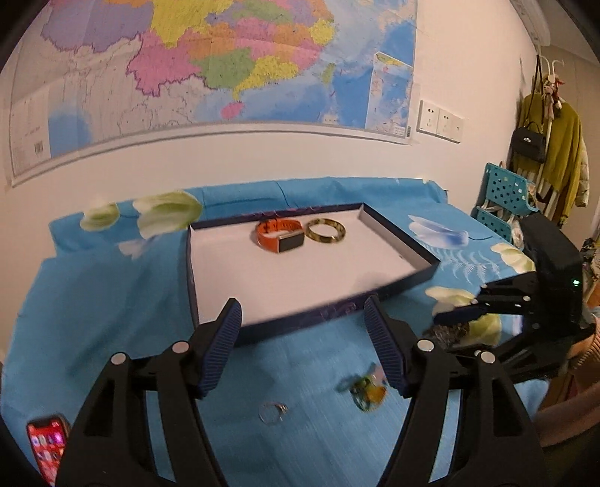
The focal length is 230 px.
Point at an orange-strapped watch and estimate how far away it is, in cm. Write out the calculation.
Pixel: (288, 241)
Edge pixels: (257, 239), (303, 230)
Span in the image = √((303 - 257)² + (239 - 230)²) = 47 px
Actual span ≈ 6.2 cm
Distance from the camera = focal length · actual span / span in the image = 230 · 6.2 / 47 = 30.3 cm
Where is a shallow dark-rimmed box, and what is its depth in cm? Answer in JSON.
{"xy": [315, 283], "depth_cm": 26.0}
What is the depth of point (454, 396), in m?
0.14
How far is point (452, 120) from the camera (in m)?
0.52
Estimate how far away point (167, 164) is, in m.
0.32
